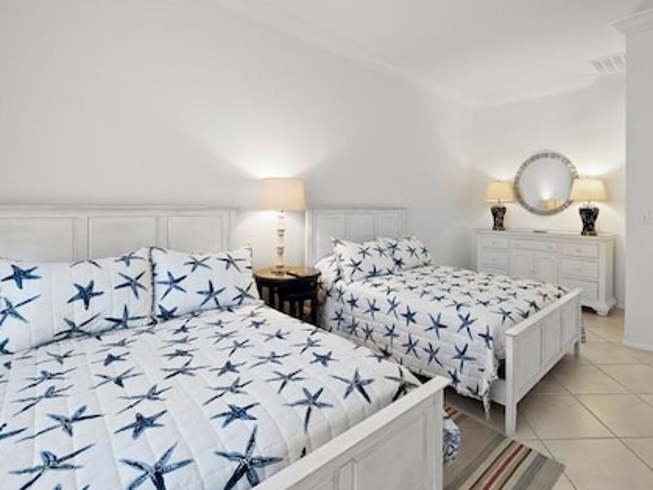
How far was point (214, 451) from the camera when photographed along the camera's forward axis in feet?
3.57

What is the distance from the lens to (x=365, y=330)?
9.21 ft

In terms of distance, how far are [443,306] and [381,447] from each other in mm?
1238

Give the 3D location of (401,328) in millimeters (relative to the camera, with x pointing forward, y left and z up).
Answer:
(2537, -529, -551)

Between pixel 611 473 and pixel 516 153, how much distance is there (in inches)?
155

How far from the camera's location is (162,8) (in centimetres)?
261

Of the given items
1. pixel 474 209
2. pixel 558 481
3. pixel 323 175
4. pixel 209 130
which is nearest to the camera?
pixel 558 481

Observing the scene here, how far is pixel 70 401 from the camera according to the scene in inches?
53.3

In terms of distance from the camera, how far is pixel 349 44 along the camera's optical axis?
11.4ft

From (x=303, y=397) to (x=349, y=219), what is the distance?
252 centimetres

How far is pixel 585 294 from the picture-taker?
384 cm

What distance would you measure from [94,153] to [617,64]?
465 cm

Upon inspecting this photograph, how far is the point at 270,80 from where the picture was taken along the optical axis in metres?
3.13

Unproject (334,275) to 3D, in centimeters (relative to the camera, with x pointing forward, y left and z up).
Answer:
(317, -10, -24)

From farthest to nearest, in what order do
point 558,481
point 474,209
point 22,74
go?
point 474,209
point 22,74
point 558,481

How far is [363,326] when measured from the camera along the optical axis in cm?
282

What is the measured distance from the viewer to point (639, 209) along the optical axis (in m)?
2.79

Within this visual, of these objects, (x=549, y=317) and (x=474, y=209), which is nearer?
(x=549, y=317)

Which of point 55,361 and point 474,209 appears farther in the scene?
point 474,209

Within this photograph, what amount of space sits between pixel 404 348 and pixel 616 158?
3.47 m

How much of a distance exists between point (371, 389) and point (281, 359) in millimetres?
401

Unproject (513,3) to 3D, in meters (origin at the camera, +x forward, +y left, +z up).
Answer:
(2.56, -1.43, 1.83)

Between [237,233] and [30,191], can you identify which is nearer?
[30,191]
